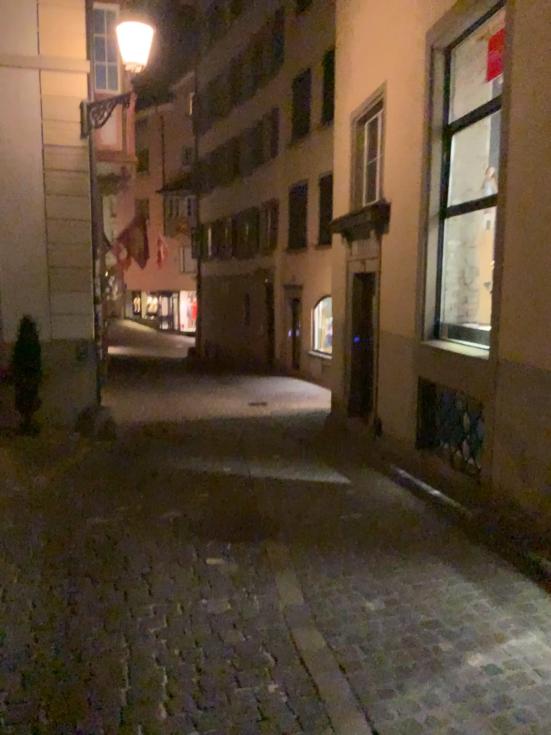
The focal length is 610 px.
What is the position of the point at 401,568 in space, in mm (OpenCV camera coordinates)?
(814, 1335, 3906)

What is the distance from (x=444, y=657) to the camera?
2891 mm

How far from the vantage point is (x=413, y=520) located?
486cm

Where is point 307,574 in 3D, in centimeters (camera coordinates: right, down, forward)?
(21, 136, 387)

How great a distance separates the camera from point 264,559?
162 inches

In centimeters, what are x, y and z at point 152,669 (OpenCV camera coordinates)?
(-56, 141, 278)

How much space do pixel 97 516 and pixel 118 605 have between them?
1.64 metres

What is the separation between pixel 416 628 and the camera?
3160mm

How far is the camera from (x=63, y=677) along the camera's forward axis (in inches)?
106

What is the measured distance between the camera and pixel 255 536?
4578 millimetres

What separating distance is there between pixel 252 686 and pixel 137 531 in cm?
218

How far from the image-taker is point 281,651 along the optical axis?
298 centimetres

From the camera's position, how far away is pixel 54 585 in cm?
360

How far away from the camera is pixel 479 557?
409 cm
